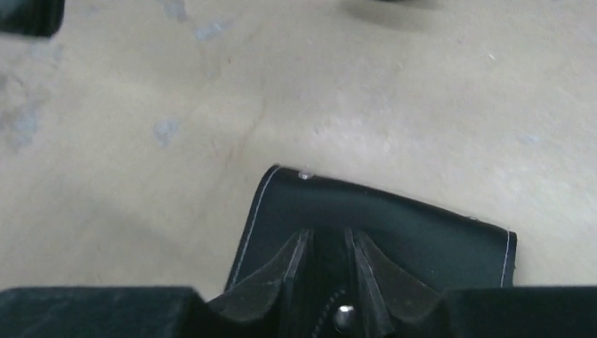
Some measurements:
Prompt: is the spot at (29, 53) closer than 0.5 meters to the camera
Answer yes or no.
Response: yes

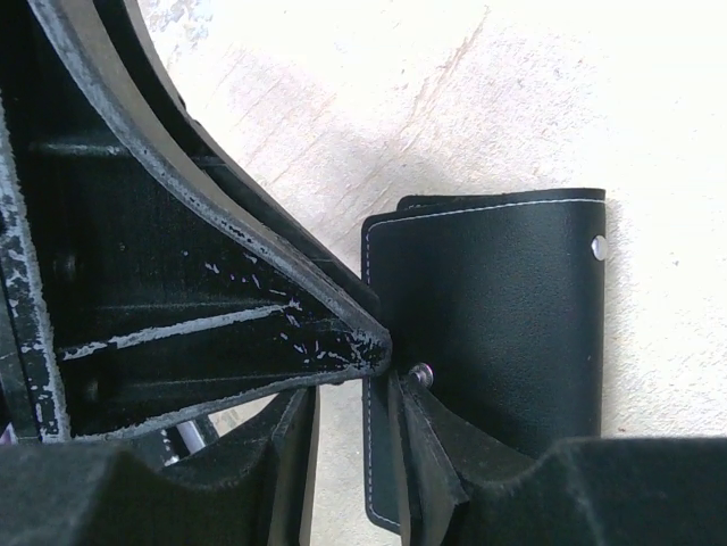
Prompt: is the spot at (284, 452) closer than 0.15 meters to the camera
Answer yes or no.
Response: yes

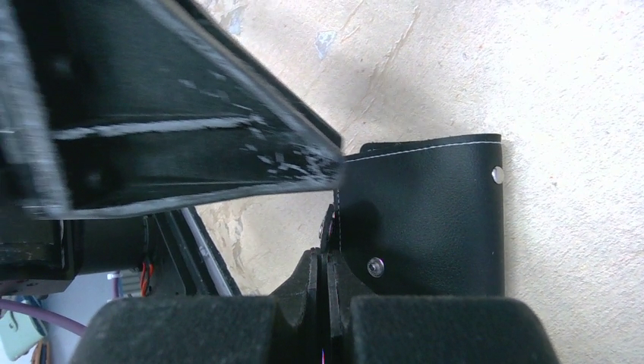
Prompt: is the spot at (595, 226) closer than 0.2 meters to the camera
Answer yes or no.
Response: yes

